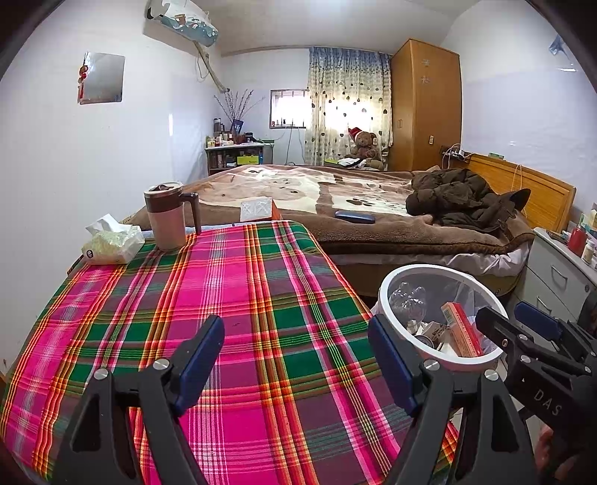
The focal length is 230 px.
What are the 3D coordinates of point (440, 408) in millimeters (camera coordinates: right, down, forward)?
(46, 47, 50)

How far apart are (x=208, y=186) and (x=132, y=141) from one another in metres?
0.875

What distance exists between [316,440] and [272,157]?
9.384 feet

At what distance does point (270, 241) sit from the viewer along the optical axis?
0.475 meters

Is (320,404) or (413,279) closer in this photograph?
(320,404)

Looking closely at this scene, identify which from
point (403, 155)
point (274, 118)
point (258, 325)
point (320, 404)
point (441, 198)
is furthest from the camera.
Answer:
point (274, 118)

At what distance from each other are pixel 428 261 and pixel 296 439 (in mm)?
681

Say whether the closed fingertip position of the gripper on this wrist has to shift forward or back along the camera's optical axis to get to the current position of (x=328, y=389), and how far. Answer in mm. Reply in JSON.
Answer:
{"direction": "forward", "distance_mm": 63}

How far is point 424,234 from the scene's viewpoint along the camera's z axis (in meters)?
0.657

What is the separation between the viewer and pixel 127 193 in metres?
1.264

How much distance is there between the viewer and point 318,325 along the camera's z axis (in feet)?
0.897

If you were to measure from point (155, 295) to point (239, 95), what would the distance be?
9.538 feet

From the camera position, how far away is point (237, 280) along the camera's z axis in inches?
13.84

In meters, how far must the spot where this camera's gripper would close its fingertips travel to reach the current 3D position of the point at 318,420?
0.114

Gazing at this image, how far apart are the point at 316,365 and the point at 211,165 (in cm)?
267.7

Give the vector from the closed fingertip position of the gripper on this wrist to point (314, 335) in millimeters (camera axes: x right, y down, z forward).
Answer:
(23, 56, 129)

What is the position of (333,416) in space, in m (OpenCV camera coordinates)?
(0.034, 0.141, 0.167)

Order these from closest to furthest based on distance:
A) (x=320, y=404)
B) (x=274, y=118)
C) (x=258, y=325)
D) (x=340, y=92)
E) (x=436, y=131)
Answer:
(x=320, y=404) → (x=258, y=325) → (x=436, y=131) → (x=340, y=92) → (x=274, y=118)

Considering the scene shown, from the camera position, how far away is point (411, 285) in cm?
38.7

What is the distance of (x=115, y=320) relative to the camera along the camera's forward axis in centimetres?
24.8

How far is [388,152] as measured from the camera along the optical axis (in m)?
2.375

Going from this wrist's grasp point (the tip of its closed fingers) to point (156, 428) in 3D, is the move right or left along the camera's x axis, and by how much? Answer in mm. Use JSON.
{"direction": "left", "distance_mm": 39}

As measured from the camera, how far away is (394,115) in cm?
205.9

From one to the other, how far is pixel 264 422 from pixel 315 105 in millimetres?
2824

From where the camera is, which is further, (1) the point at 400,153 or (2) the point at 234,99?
(2) the point at 234,99

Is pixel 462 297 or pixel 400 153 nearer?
pixel 462 297

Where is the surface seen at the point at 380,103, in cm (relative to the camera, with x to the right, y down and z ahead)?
(98.8, -178.9, 209.6)
